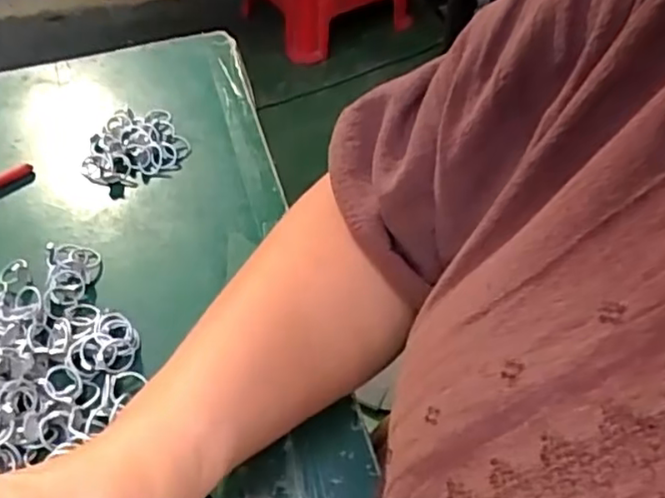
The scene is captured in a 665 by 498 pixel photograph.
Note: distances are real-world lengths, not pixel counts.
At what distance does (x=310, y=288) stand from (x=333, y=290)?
1.1cm

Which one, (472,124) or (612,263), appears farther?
(472,124)

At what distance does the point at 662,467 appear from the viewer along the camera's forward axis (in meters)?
0.183

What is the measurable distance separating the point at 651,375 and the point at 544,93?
108 millimetres

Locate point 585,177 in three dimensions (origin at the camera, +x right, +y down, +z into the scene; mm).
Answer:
(75, -22, 213)

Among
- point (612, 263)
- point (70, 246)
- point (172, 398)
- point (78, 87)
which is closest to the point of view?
point (612, 263)

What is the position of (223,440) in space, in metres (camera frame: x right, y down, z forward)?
(-0.042, 0.074, 0.245)

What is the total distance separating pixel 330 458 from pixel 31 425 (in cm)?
14.9

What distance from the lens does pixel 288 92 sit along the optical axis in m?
1.720

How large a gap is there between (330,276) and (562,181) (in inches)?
4.41

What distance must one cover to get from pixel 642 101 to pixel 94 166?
350 millimetres

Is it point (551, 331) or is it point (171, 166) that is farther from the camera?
point (171, 166)

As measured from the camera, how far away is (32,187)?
0.437 metres

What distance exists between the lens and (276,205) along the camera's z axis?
432mm

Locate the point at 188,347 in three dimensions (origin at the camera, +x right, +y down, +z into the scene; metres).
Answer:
(-0.064, 0.044, 0.280)

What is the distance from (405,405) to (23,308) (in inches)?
9.06

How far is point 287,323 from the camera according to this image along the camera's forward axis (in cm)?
28.3

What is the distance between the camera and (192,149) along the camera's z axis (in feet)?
1.525

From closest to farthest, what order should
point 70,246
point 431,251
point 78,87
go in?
point 431,251
point 70,246
point 78,87

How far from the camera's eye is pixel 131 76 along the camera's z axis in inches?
20.54

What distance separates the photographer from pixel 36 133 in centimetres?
46.8

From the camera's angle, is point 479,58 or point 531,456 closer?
point 531,456

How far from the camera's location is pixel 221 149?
0.467 metres
